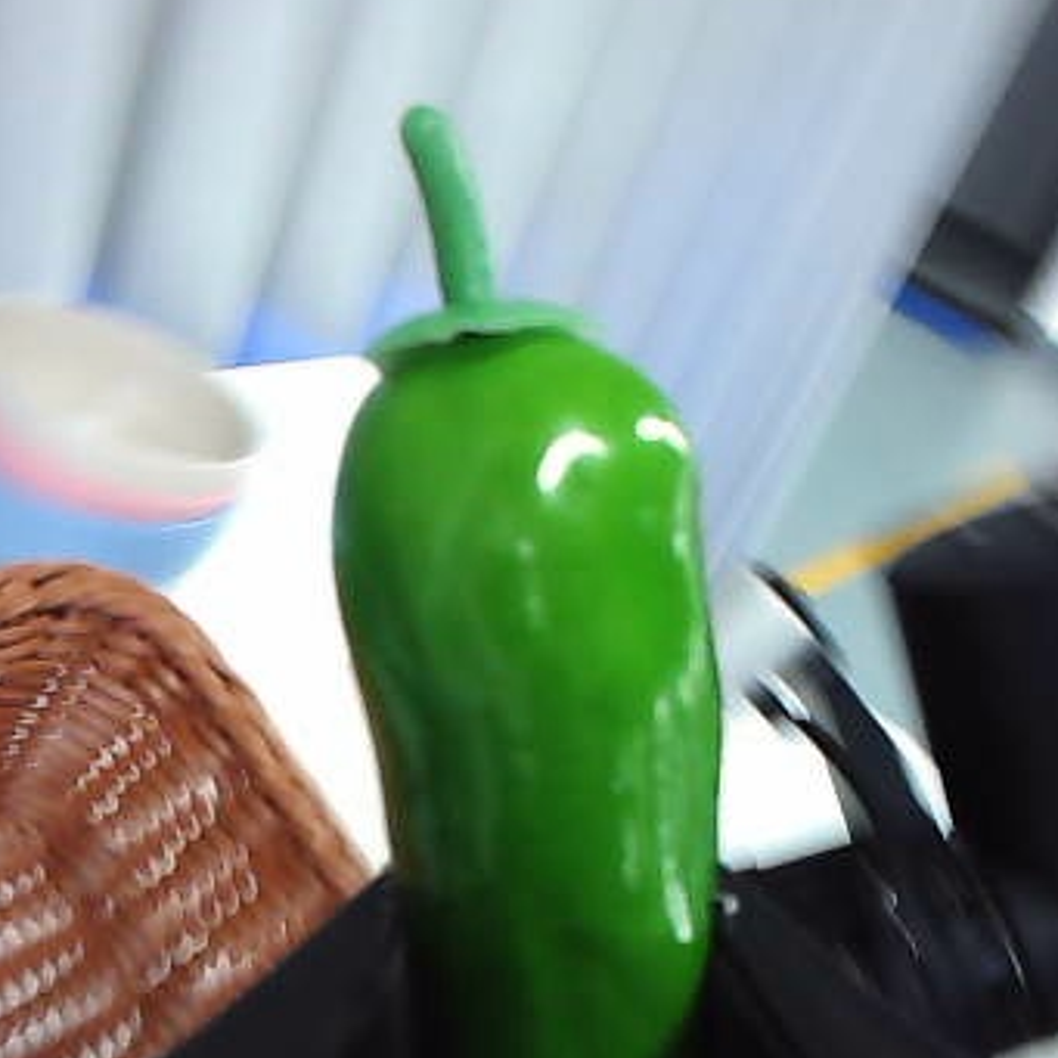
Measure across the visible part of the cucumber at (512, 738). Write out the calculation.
Physical size: about 2.6 cm
Edges: (376, 753), (721, 717)
Size in pixels = sqrt((721 - 376)^2 + (753 - 717)^2) = 347 px
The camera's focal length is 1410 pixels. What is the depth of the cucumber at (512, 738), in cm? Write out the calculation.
Distance = focal length * physical size / size in pixels = 1410 * 2.6 / 347 = 10.6 cm
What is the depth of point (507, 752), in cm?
9.7
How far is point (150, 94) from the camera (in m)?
0.795
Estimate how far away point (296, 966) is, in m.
0.106
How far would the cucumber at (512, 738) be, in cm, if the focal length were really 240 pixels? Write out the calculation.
Distance = focal length * physical size / size in pixels = 240 * 2.6 / 347 = 1.8 cm
